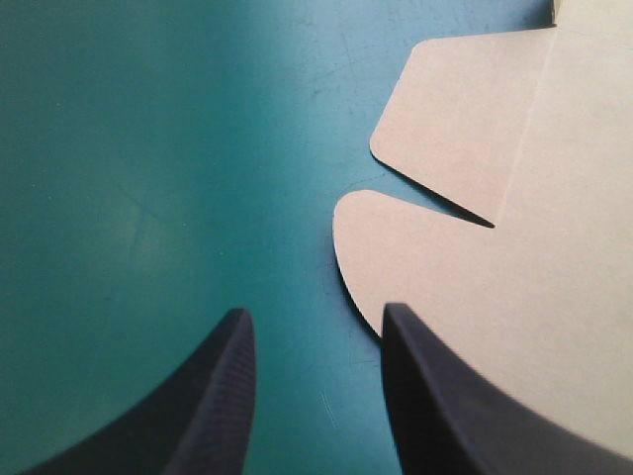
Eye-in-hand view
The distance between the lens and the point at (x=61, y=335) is 30 cm.
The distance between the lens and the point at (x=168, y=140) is 37 cm.
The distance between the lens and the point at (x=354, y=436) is 26 cm.
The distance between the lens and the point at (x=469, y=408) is 7 cm.
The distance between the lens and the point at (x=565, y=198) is 31 cm.
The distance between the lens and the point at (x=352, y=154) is 35 cm.
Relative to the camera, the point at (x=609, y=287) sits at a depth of 28 cm.
